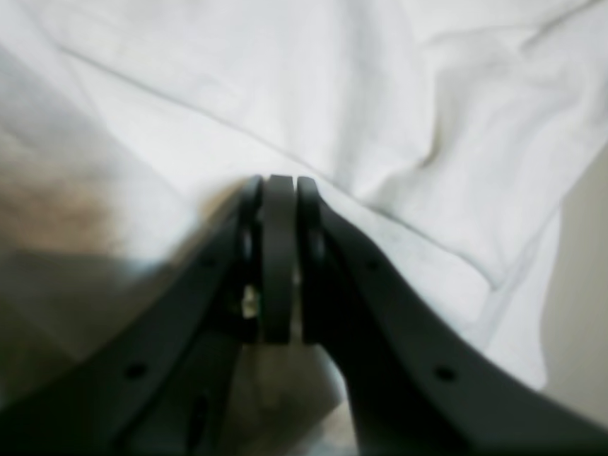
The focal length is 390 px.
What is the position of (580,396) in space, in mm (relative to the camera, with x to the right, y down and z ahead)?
(119, 73, 170)

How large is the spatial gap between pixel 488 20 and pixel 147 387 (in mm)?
148

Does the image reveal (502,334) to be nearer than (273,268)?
No

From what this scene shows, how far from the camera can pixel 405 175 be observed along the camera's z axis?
120 millimetres

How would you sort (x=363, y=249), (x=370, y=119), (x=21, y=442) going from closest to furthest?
(x=21, y=442) → (x=363, y=249) → (x=370, y=119)

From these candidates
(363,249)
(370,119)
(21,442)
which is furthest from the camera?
(370,119)

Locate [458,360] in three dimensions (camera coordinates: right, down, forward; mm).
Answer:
(24, 21, 61)

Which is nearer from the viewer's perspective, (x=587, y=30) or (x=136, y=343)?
(x=136, y=343)

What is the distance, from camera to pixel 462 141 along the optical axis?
0.406ft

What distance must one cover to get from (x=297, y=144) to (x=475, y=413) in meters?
0.085

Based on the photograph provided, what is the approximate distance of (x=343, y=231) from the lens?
0.305 ft

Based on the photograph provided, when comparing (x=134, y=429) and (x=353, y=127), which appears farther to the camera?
(x=353, y=127)

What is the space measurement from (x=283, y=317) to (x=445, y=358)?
39 mm

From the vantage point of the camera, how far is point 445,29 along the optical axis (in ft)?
0.427

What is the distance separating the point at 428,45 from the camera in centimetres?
12.9

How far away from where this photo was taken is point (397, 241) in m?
0.119

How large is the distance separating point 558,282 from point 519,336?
0.108 feet

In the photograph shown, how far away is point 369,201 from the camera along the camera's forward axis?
119 millimetres

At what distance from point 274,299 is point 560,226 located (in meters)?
0.126

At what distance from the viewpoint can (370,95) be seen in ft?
0.387

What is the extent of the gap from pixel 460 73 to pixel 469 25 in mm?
18

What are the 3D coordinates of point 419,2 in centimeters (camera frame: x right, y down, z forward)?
(3.7, -7.2, 12.6)

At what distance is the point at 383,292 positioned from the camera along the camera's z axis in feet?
0.245
